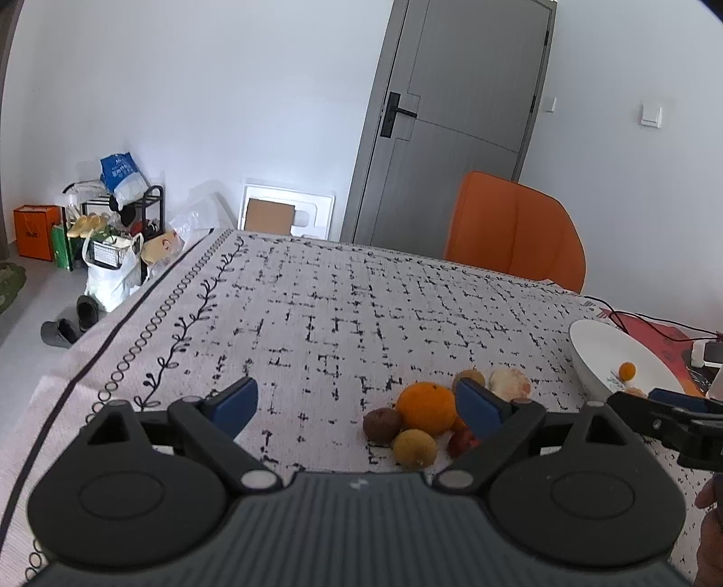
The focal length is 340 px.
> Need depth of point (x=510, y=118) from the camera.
57.7 in
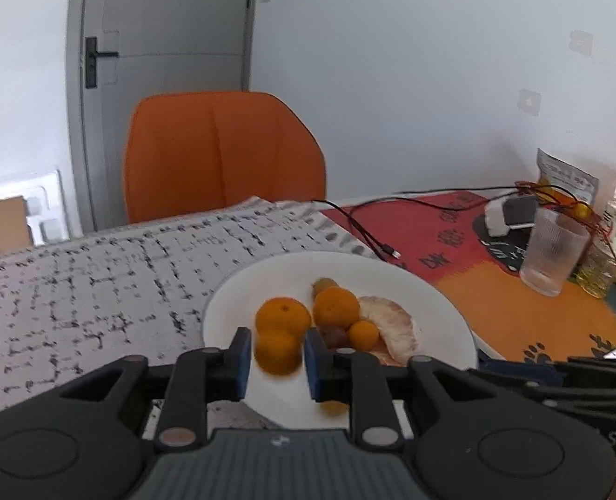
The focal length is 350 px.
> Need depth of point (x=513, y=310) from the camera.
14.1 in
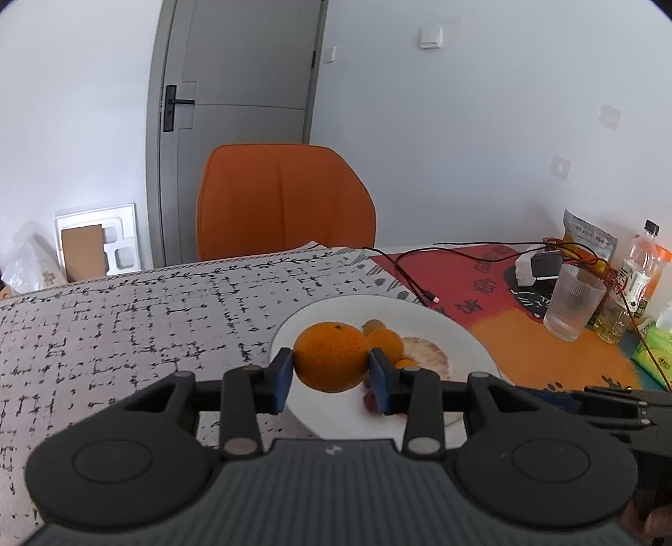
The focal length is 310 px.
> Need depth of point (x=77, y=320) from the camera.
10.9 in
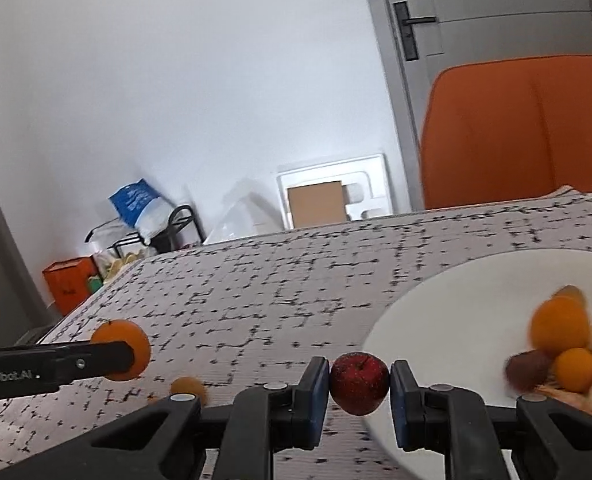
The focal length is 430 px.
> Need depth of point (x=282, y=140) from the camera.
70.2 in
